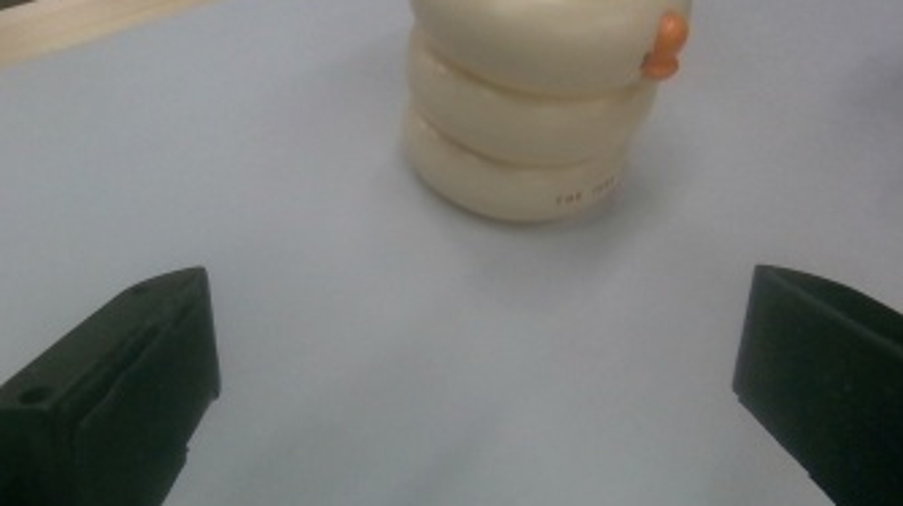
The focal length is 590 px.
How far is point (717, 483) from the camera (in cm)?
18.9
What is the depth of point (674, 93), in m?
0.325
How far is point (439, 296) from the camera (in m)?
0.228
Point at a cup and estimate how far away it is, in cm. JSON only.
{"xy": [536, 66], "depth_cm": 19.1}
